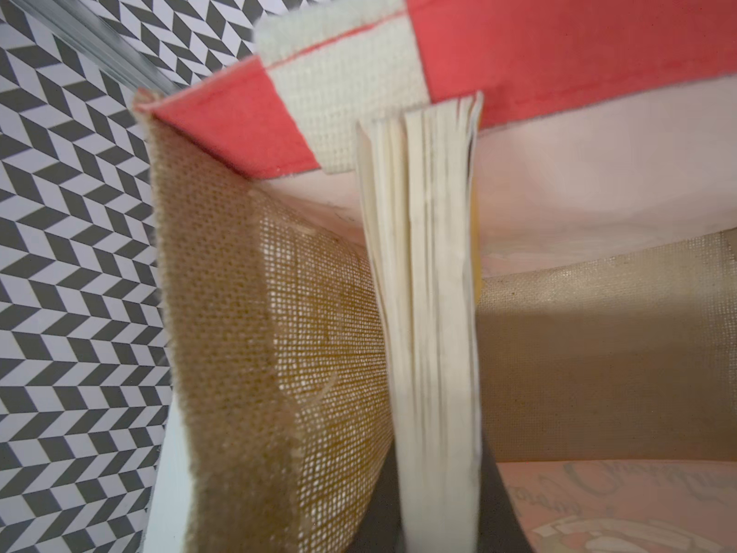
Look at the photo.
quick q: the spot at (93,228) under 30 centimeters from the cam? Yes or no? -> No
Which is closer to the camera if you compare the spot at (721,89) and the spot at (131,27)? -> spot at (721,89)
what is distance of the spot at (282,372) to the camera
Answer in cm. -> 9.6
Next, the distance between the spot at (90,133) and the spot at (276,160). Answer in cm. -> 52.6
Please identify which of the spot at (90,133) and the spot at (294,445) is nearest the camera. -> spot at (294,445)
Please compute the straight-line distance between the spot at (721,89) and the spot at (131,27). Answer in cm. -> 59.4
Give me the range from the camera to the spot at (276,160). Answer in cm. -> 8.5
